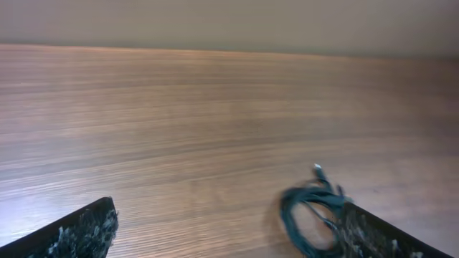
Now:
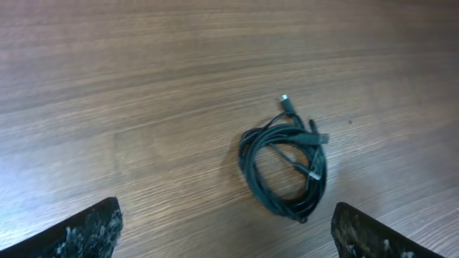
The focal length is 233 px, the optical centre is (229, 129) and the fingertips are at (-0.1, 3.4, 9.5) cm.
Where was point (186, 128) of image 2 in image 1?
[241, 182]
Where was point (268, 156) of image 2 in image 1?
[303, 211]
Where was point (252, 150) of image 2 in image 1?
[290, 205]
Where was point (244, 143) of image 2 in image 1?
[284, 199]
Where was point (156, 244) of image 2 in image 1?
out of view
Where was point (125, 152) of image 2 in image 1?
[198, 194]
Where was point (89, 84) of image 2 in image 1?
[181, 146]
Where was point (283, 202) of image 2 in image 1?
[316, 250]
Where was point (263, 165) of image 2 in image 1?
[299, 218]
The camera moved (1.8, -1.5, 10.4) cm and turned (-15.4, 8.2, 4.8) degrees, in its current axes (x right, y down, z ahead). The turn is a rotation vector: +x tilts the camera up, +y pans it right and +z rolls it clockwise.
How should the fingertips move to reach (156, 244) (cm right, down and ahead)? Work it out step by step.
Same point in image 1: out of view, so can't triangulate
Depth by eye ~ 21.6 cm
Right of the camera = (x - centre x) * depth / focal length = (156 - 229) * 21.6 / 233 = -6.8 cm
Down from the camera = (y - centre y) * depth / focal length = (244 - 129) * 21.6 / 233 = 10.7 cm
From the fingertips = (right, down, depth) - fingertips = (-6.8, 10.7, 21.6) - (-0.1, 3.4, 9.5) = (-6.7, 7.3, 12.1) cm
Between the fingers? no
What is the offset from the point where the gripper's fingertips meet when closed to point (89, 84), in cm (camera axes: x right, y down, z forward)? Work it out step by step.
Same point in image 1: (181, 146)
Lens distortion: small
Without the rotation = (181, 146) rotated by (15.4, -8.2, -4.8) degrees = (143, 88)
Shift in x = 143 - 89 = 54 px
Pixels from centre = 143 - 229 = -86 px
Depth = (focal length * move right - pixels from centre * move ahead) / shift = (233 * 1.8 - (-86) * 10.4) / 54 = (419.4 - (-894.4)) / 54 = 1313.8 / 54 = 24.3 cm
Right of the camera ~ -14.8 cm
Down from the camera ~ -4.8 cm
From the fingertips = (right, down, depth) - fingertips = (-14.8, -4.8, 24.3) - (-0.1, 3.4, 9.5) = (-14.7, -8.2, 14.8) cm
Between the fingers? no
